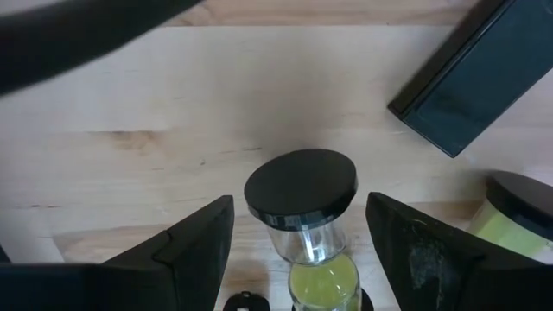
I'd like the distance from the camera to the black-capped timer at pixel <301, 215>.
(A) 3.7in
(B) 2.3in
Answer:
(A) 3.7in
